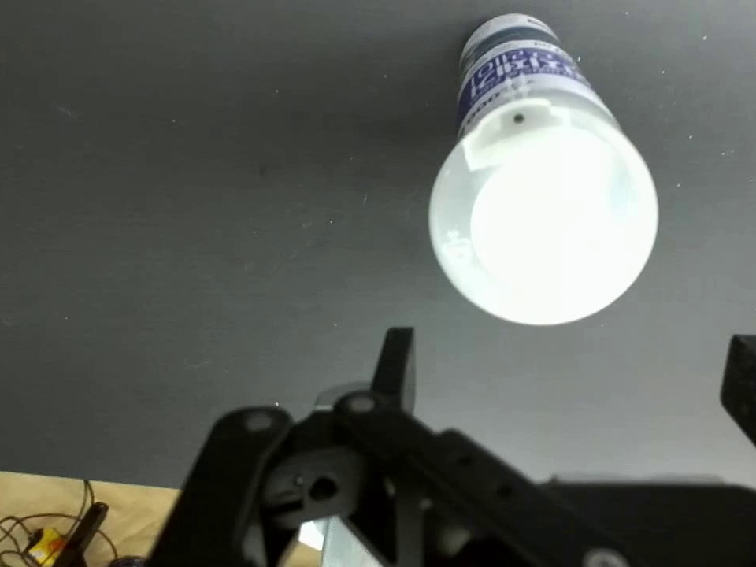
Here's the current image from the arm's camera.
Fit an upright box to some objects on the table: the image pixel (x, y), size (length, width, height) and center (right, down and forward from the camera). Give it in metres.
- white plastic bottle: [542, 211]; [0.058, 0.053, 0.227]; [0.057, -0.074, 0.238] m

